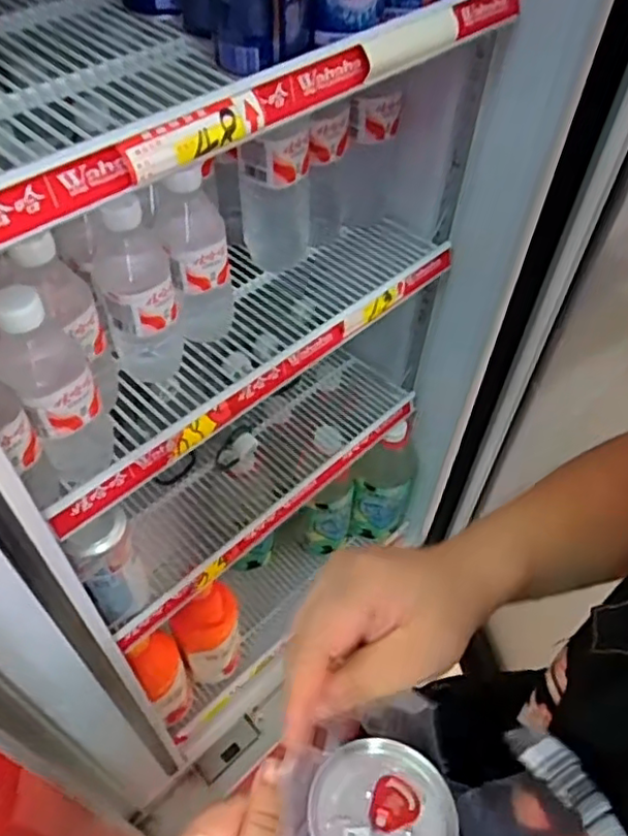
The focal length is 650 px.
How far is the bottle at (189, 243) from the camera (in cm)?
59.8
